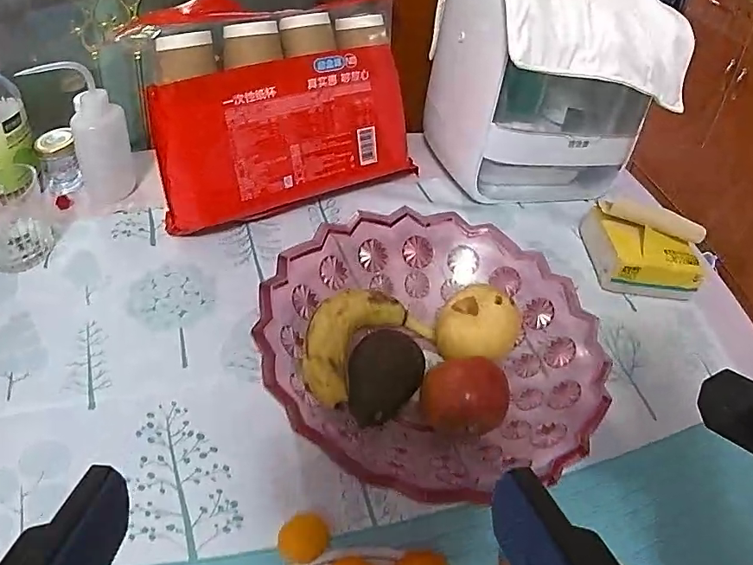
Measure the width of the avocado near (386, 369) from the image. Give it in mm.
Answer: 72 mm.
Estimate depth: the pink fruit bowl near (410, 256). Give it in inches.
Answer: 18.6 in.
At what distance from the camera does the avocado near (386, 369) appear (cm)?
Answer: 37.5 cm.
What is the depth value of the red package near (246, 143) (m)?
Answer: 0.487 m.
